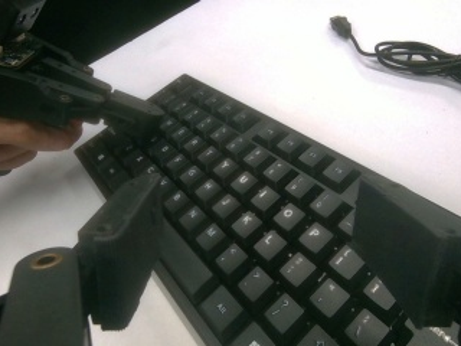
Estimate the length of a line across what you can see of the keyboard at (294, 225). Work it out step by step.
Actual span ≈ 13.0 cm
Edge pixels: (177, 305), (374, 171)
Apparent span = √((374 − 177)² + (305 − 171)²) = 238 px
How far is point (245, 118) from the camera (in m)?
0.232
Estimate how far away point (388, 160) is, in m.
0.205
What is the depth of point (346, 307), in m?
0.134
